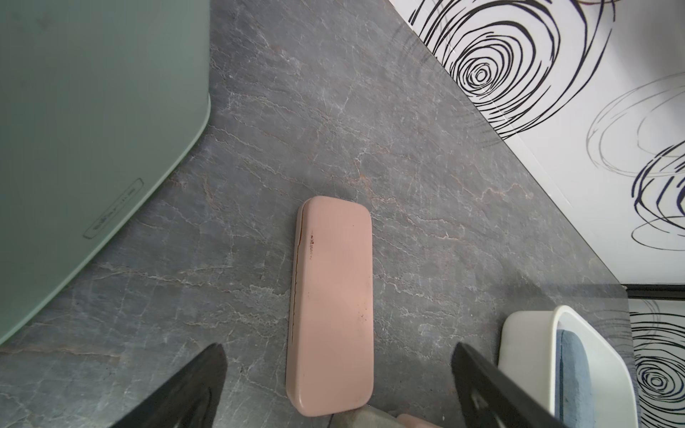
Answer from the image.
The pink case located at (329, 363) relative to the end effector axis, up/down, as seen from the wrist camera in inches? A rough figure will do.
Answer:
down 4
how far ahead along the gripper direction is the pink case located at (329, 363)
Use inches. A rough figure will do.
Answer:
2
